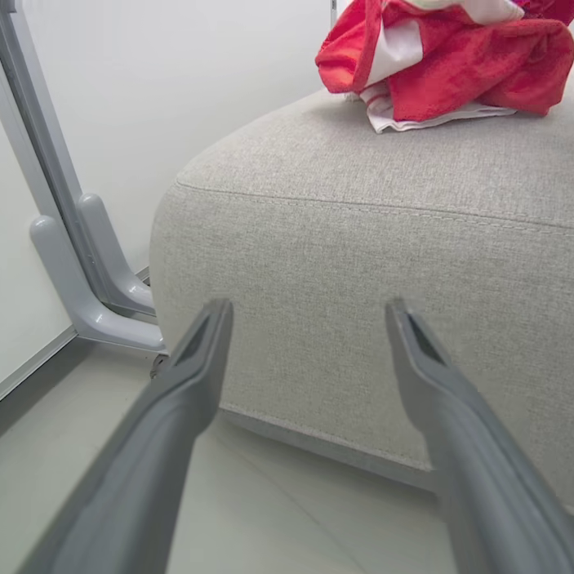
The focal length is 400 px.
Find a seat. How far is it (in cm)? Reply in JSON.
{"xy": [533, 286], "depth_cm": 23.2}
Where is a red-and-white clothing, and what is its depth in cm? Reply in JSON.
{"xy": [451, 56], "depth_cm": 28.5}
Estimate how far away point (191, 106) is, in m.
0.749
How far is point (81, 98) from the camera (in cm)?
53.5
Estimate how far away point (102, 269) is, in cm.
61.1
